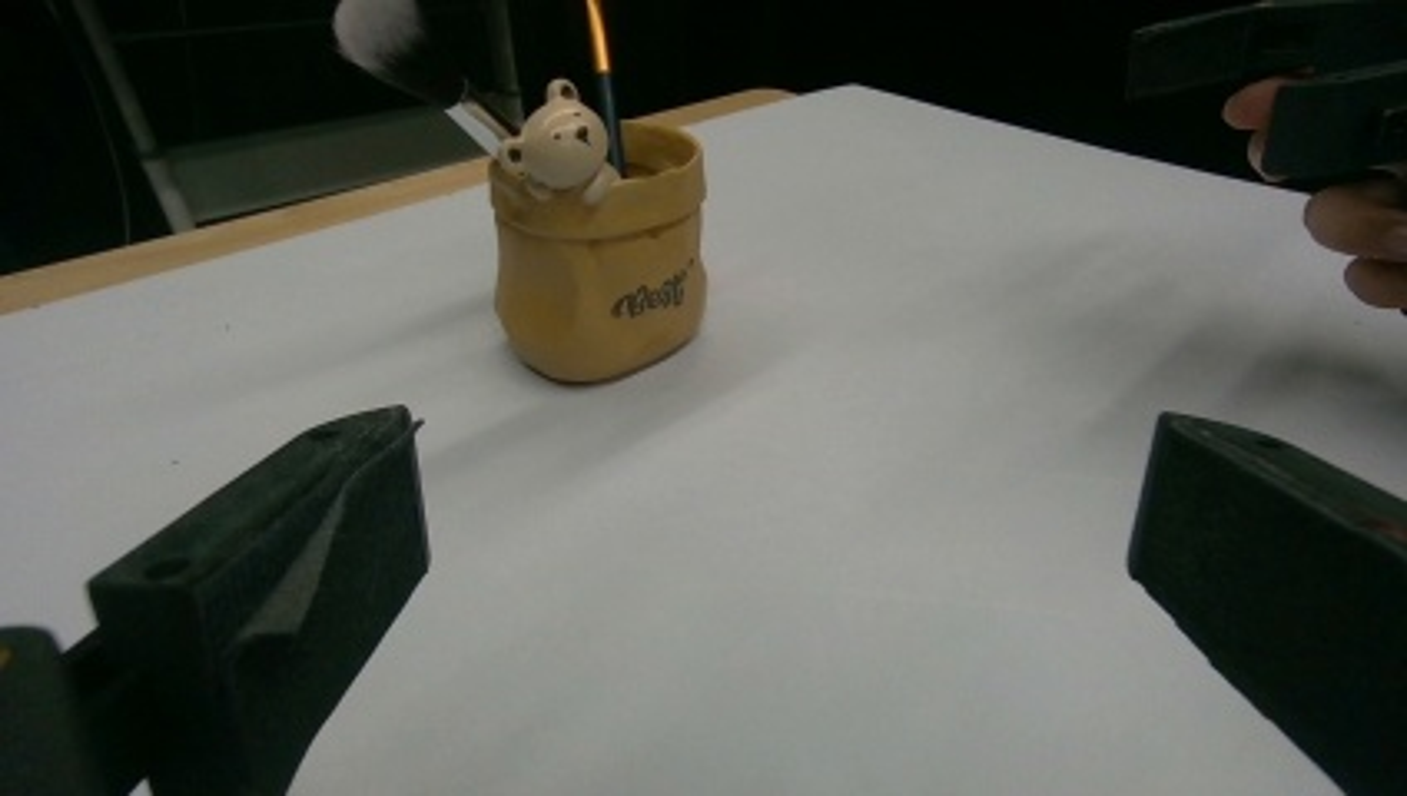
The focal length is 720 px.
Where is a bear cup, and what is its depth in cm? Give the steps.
Position in the image: (602, 280)
Edges: (500, 256), (698, 246)
Size in pixels = sqrt((698 - 500)^2 + (256 - 246)^2) = 198 px
True size ≈ 7.3 cm
Distance from the camera = focal length * true size / size in pixels = 720 * 7.3 / 198 = 26.5 cm
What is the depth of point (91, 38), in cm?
120.4
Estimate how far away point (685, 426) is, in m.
0.261
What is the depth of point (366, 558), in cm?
7.4
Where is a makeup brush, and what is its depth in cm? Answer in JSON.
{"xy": [403, 58], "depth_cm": 20.6}
